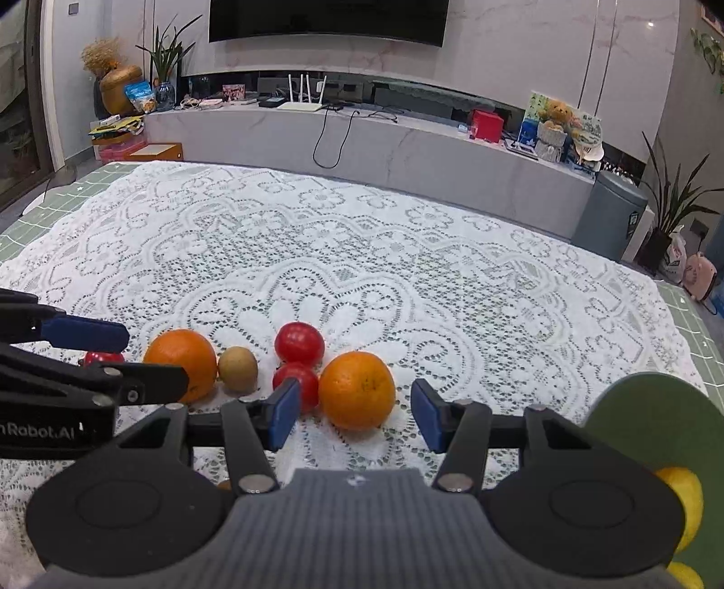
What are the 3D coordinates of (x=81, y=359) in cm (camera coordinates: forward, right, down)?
(19.3, -21.1, 4.2)

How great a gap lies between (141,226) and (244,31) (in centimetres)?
159.3

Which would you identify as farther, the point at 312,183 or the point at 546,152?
the point at 546,152

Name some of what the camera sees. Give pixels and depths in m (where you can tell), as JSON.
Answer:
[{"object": "white lace cloth", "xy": [407, 253]}, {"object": "worktop", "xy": [688, 326]}, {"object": "television", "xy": [327, 20], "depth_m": 1.135}]

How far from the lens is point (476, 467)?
6.1 cm

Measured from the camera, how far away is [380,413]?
176 mm

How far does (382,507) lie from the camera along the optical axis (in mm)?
47

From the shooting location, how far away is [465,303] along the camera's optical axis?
11.31 inches

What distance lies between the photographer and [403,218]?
0.39m

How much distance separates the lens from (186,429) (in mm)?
78

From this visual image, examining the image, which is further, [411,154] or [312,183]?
[411,154]

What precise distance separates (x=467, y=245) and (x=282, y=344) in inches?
9.79

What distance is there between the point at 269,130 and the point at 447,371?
153.5 centimetres

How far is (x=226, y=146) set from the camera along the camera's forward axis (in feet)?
4.93

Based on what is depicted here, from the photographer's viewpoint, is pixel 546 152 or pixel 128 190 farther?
pixel 546 152

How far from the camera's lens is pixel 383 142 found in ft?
4.36

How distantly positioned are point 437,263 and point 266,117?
55.87 inches

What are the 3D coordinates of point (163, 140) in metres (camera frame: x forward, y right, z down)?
(1.549, -1.113, -0.945)
